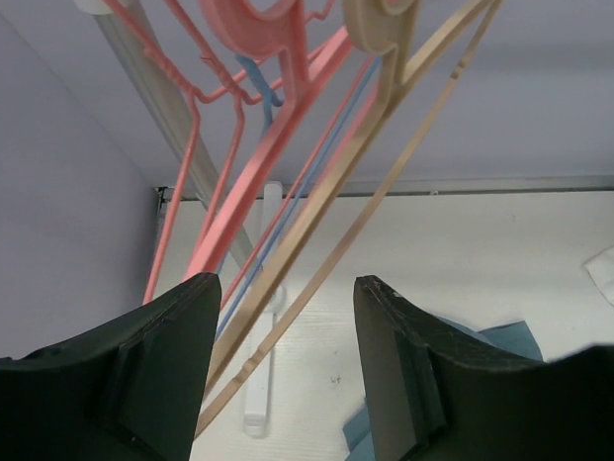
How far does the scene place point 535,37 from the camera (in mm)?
404

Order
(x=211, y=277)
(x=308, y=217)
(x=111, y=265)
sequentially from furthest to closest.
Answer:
1. (x=111, y=265)
2. (x=308, y=217)
3. (x=211, y=277)

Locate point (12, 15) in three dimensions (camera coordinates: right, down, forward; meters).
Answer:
(-0.293, -0.214, 0.379)

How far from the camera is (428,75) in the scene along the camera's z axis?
1.484 feet

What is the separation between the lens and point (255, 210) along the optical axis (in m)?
0.65

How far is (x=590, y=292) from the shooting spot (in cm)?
55.9

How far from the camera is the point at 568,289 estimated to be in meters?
0.56

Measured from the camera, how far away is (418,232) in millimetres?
618

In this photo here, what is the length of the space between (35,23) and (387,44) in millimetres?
412

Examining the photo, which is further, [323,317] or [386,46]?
[323,317]

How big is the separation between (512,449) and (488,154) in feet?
2.04

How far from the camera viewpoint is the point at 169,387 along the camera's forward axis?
0.09 meters

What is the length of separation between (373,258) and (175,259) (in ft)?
1.06

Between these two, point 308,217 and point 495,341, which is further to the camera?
point 495,341

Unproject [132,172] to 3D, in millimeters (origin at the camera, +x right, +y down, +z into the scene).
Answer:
(-286, -95, 629)

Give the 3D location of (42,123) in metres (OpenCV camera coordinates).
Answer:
(-0.298, -0.121, 0.426)

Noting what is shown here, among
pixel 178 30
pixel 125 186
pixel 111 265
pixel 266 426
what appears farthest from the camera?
pixel 125 186

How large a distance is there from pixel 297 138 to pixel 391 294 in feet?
1.56

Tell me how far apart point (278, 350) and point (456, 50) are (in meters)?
0.44

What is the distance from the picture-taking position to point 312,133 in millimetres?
550

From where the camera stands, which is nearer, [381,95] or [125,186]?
[381,95]

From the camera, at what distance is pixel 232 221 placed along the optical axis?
18.2 cm

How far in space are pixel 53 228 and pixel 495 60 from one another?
538mm
